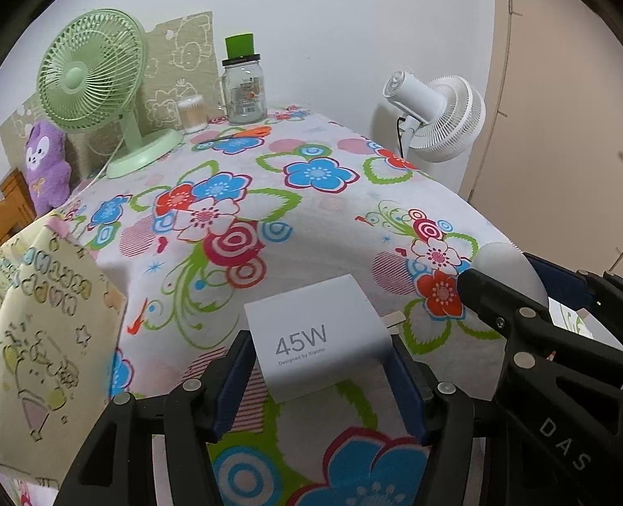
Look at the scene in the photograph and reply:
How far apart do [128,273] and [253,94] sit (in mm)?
381

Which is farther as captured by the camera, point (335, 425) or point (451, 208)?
point (451, 208)

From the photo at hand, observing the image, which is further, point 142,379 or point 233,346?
point 142,379

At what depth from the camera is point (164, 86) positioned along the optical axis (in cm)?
39.8

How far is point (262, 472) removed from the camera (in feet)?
0.29

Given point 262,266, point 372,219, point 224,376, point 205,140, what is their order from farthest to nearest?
point 205,140 > point 372,219 > point 262,266 > point 224,376

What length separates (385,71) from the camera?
59.3 centimetres

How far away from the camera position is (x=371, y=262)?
179 millimetres

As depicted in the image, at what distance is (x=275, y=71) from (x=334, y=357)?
635 millimetres

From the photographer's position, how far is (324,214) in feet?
0.72

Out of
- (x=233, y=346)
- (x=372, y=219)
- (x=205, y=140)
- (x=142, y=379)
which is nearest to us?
(x=233, y=346)

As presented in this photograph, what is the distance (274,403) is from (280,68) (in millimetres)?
653

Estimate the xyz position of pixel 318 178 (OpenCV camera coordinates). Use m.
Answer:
(0.007, -0.080, 0.264)

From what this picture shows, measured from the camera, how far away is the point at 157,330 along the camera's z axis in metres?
0.14

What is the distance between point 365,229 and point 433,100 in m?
0.56

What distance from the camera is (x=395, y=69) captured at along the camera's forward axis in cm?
59.3

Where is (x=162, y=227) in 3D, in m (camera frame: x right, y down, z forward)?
(-0.148, -0.028, 0.221)

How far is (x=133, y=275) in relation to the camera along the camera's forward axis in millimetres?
180

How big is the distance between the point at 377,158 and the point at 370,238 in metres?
0.16

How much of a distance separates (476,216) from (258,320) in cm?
23.5

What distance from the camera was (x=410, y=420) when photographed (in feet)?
0.21

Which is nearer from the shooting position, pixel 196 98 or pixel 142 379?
pixel 142 379

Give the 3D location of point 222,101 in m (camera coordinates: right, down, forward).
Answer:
(-0.207, -0.358, 0.491)
